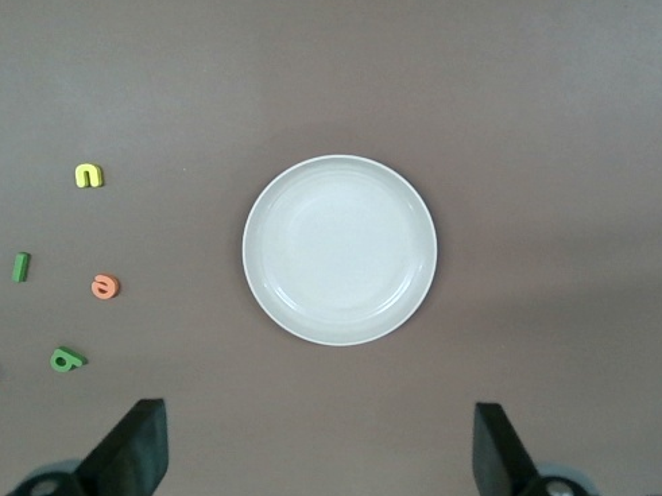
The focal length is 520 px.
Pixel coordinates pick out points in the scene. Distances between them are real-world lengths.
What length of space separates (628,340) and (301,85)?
448 millimetres

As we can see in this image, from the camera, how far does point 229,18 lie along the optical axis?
51.9 cm

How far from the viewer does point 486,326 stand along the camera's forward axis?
0.564m

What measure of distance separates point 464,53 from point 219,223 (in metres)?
0.309

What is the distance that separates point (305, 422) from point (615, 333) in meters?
0.357

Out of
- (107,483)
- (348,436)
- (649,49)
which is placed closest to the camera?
(107,483)

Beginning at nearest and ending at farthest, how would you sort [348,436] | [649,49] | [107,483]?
[107,483]
[649,49]
[348,436]

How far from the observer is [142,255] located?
1.866ft

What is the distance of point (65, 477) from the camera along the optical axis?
0.387ft

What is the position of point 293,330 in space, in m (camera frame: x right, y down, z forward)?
(-0.039, 0.086, 0.554)

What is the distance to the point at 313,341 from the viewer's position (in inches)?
21.74

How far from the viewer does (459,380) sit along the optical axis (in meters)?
0.577

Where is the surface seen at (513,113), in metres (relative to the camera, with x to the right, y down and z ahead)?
(0.188, -0.138, 0.522)

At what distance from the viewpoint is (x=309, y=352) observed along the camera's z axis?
1.902 feet

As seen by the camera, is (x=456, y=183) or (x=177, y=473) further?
(x=177, y=473)

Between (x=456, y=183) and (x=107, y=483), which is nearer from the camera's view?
(x=107, y=483)

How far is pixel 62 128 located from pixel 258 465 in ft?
1.392

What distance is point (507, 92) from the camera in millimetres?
518

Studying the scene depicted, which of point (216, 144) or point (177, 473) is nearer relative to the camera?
point (216, 144)

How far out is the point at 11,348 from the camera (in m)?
0.596

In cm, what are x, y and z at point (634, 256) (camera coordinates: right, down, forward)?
(32.6, 1.0, 54.2)

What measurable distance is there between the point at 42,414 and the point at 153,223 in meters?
0.258

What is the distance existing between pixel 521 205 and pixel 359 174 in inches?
6.86
